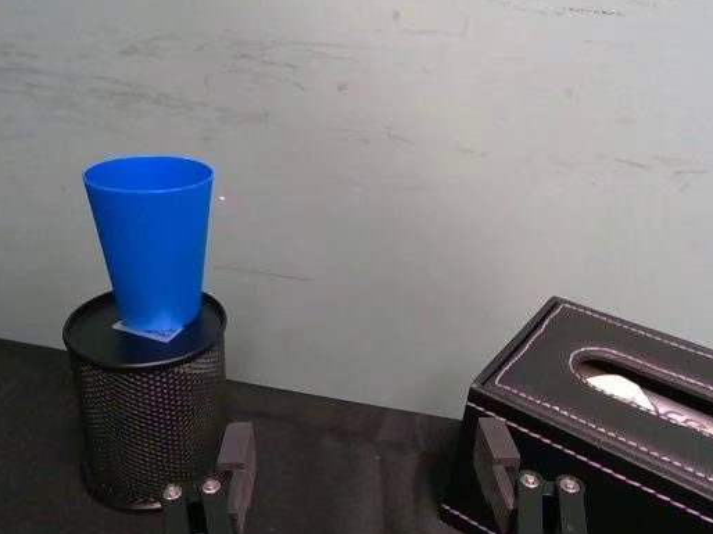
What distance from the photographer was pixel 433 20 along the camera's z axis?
50.8 centimetres

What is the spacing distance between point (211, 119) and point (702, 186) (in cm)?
49.4

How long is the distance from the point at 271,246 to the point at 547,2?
372mm

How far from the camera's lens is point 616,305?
0.596 meters

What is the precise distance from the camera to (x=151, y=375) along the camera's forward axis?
0.254 m

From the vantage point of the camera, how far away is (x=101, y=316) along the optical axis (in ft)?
0.946

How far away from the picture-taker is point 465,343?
648 millimetres

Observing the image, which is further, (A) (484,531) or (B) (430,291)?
(B) (430,291)

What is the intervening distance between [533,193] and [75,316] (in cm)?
44.1

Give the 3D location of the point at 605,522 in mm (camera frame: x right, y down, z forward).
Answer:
(111, 114, 250)

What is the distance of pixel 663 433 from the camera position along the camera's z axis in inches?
9.93

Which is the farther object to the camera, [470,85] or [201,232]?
[470,85]

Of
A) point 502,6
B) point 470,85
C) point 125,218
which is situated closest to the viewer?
point 125,218

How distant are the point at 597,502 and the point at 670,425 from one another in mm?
50

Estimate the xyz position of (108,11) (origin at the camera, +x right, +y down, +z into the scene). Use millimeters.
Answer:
(-259, -268, 552)

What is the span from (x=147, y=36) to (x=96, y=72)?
0.077m

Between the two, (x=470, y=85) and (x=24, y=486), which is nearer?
(x=24, y=486)

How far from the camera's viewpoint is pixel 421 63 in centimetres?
52.5

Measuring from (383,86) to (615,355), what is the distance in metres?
0.345

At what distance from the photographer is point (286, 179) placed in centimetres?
59.9

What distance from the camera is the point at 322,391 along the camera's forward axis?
0.718 m

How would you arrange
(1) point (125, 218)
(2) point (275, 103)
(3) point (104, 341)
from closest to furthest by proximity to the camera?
1. (1) point (125, 218)
2. (3) point (104, 341)
3. (2) point (275, 103)

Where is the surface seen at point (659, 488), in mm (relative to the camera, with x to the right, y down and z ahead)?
(124, 91, 230)
